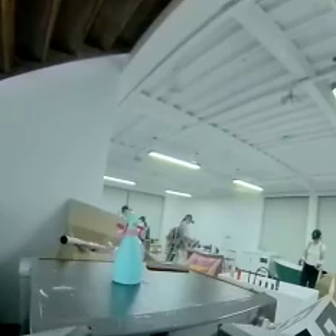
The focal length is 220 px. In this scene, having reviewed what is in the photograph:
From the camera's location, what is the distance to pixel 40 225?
143.6 centimetres

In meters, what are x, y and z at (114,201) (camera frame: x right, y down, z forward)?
(-1.230, 0.740, 4.870)

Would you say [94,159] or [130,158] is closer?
[94,159]

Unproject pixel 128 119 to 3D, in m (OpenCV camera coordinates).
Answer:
(-0.616, -0.798, 3.509)

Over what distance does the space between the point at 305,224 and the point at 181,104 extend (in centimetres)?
401.0

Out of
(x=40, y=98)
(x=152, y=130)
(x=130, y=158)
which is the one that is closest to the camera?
(x=40, y=98)

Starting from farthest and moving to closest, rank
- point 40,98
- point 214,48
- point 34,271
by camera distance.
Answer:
point 214,48
point 40,98
point 34,271

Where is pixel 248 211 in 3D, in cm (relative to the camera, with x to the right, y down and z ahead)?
(197.7, 100.4, 504.5)

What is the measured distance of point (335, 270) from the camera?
3905mm

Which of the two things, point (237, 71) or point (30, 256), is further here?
point (237, 71)

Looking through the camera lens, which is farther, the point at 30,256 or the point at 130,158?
the point at 130,158

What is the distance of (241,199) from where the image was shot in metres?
5.12

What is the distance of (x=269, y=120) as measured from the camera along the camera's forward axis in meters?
3.00

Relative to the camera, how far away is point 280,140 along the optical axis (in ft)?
11.35

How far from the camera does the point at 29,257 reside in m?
1.33

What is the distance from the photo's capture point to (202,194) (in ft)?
16.28

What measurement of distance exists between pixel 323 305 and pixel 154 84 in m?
2.80

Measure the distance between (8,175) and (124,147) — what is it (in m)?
3.26

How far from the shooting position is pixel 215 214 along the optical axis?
16.330 ft

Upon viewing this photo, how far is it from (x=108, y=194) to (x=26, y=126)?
355.9 centimetres

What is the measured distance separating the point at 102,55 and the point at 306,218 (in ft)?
16.91

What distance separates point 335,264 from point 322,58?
4549mm

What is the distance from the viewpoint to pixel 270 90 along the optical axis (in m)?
2.40
